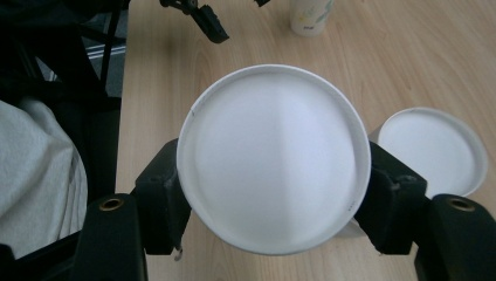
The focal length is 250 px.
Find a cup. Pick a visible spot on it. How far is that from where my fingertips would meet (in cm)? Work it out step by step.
Where the fingertips would meet: pixel (267, 160), depth ≈ 11.2 cm
Cup: pixel (309, 11), depth ≈ 34.6 cm
Ahead = object depth - fingertip depth = 34.6 - 11.2 = 23.4 cm
Right of the fingertips ≈ 7.7 cm
Down from the fingertips ≈ -18.6 cm
Straight-line distance = √(ahead² + right² + down²) = √(23.4² + 7.7² + (-18.6)²) = 30.9 cm
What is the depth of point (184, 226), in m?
0.08
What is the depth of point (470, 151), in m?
0.15
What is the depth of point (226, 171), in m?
0.08
